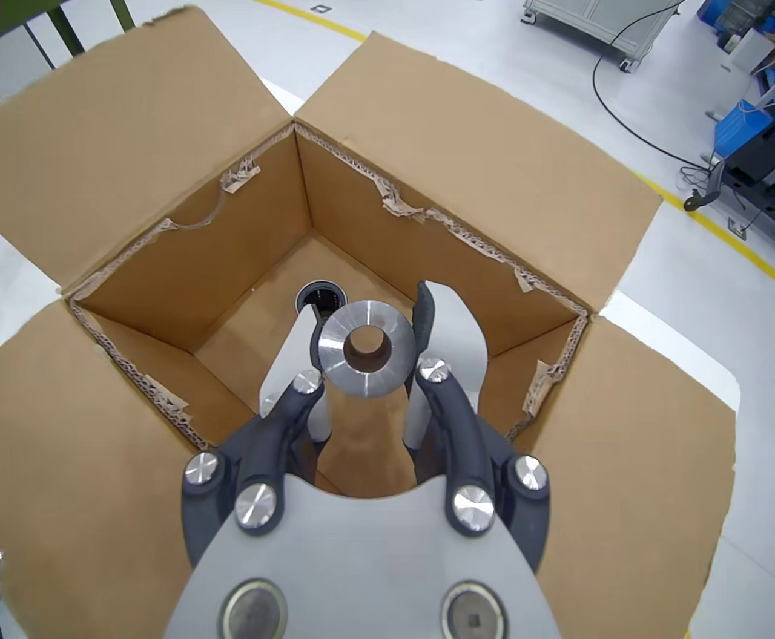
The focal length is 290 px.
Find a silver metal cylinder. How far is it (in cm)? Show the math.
Location: (375, 373)
Endpoints: (360, 300), (373, 396)
Apparent span = √((373 − 360)² + (396 − 300)²) = 97 px
Real span ≈ 3.6 cm
Depth = focal length × real span ÷ apparent span = 290 × 3.6 ÷ 97 = 10.8 cm
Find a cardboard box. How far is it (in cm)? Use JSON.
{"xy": [178, 207], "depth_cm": 21.2}
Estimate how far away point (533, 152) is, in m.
0.221
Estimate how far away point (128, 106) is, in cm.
19.2
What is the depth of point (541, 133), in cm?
22.2
